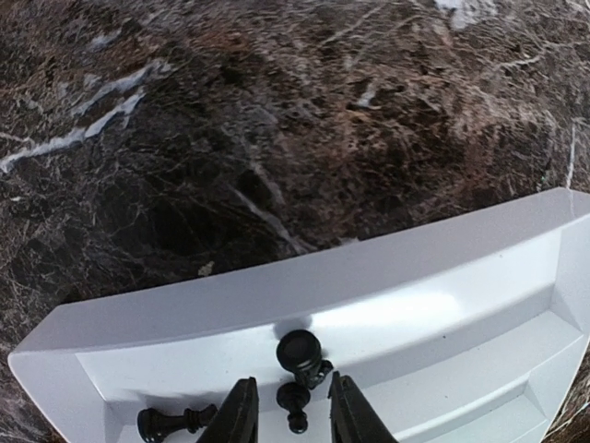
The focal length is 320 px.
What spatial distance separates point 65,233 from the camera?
0.341 feet

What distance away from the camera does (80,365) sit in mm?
118

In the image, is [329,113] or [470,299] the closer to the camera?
[329,113]

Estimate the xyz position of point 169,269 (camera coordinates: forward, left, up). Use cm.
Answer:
(11.3, 4.4, -1.7)

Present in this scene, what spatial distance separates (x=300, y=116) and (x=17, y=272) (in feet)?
0.457

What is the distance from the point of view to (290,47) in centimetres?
9.5

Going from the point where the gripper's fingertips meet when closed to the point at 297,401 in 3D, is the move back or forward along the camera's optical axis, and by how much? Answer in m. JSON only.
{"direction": "forward", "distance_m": 0.031}

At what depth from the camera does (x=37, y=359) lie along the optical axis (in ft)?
0.283

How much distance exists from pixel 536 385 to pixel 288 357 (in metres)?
0.192

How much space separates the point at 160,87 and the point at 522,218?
14.1 cm

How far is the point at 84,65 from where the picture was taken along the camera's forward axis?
0.088 meters

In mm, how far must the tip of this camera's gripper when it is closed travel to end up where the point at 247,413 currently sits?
23

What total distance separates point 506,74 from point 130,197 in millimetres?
161

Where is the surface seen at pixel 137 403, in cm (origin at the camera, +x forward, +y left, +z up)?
(12.8, 7.4, -9.0)

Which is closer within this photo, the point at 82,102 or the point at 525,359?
the point at 82,102

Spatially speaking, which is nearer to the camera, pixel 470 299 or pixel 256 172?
pixel 256 172

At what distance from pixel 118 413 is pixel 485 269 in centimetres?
19.6

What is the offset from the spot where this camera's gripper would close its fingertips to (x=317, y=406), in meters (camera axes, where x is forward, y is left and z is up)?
(0.045, -0.012, -0.036)

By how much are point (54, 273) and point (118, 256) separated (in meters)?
0.035

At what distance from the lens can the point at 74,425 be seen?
0.313ft

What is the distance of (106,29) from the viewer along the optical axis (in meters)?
0.085

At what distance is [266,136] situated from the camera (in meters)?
0.103

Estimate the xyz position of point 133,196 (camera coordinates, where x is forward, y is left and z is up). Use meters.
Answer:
(0.103, 0.055, 0.009)

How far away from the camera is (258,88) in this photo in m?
0.098

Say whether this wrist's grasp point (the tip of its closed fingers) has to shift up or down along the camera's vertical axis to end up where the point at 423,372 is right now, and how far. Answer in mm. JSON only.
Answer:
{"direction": "down", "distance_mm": 22}
